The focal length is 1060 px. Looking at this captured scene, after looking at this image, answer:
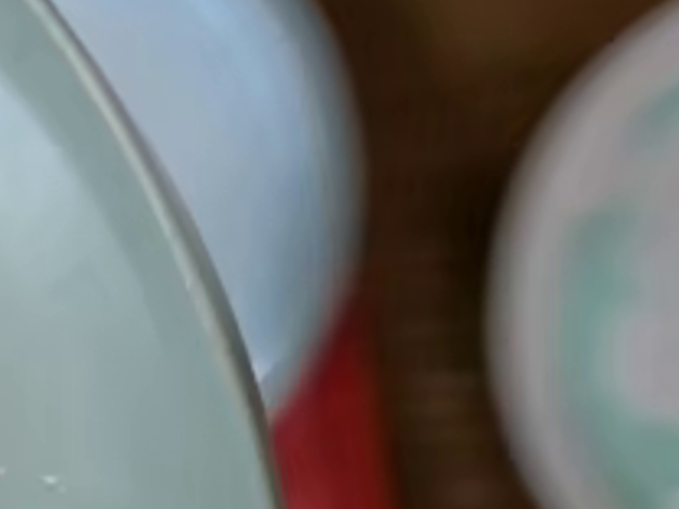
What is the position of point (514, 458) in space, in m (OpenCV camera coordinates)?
(0.045, 0.053, 0.282)

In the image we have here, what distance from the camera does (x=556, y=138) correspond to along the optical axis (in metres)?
0.289

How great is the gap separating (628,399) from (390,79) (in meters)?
0.109

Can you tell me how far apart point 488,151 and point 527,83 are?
0.022 m

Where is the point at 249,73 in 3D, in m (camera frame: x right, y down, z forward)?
(-0.026, -0.053, 0.303)

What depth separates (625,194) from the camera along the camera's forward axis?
282mm

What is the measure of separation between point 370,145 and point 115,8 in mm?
89

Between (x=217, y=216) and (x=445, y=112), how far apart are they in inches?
2.80

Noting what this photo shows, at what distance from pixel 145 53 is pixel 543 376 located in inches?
5.80

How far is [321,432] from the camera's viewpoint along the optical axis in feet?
0.950

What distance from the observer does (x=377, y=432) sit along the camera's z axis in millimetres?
289

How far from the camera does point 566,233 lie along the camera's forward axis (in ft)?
0.926

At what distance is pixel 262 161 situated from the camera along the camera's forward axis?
0.299 m

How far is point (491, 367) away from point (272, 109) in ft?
0.308

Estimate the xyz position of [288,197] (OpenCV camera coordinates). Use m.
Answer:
(-0.015, -0.016, 0.296)

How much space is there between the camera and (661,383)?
0.897 feet

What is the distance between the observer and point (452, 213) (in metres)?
0.295

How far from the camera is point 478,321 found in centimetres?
29.0
